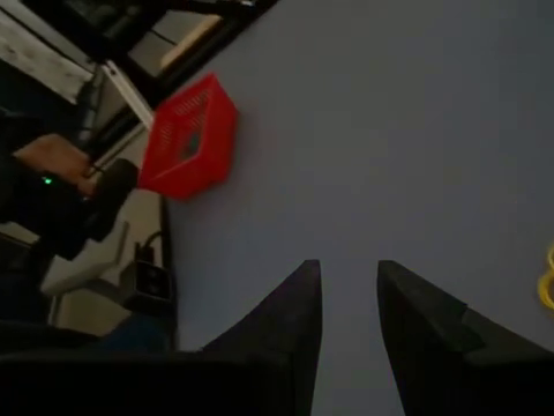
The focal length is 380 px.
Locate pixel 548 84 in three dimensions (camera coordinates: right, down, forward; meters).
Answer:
(0.211, -0.096, 0.269)

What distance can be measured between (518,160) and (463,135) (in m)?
0.05

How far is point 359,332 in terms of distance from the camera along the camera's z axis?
0.27 metres

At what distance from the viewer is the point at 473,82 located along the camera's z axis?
31.3 cm

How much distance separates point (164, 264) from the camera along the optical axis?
452 millimetres

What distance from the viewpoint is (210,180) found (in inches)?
18.72

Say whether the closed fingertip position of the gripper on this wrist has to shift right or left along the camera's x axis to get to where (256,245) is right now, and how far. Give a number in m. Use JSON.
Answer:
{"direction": "left", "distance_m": 0.041}

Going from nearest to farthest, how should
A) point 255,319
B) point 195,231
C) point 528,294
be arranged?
point 255,319 < point 528,294 < point 195,231

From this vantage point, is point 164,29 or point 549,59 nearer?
point 549,59

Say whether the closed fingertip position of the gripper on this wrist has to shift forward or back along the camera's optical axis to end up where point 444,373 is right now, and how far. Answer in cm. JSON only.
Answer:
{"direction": "back", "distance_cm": 4.5}

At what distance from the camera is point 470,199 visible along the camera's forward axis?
266mm

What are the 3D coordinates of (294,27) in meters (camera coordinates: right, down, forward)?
(0.027, -0.264, 0.549)

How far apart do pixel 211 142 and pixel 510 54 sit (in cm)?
31.9

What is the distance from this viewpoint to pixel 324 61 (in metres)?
0.46

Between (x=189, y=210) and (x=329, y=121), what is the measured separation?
20.7 centimetres

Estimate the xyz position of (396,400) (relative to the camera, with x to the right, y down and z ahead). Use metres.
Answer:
(0.077, 0.124, 0.233)

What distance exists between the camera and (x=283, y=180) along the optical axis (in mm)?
404

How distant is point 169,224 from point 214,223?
86 millimetres

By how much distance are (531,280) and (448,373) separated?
0.20m

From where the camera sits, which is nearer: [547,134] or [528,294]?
[528,294]

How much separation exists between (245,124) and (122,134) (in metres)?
0.35

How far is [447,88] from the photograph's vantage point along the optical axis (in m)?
0.33

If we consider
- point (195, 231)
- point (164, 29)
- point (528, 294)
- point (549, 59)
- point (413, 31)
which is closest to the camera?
point (528, 294)

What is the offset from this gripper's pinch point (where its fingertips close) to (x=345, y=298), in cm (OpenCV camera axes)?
(3.2, 5.2, 18.4)

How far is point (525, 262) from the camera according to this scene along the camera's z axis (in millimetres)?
223

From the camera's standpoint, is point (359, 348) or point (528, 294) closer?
point (528, 294)

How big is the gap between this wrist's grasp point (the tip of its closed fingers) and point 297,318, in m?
0.04
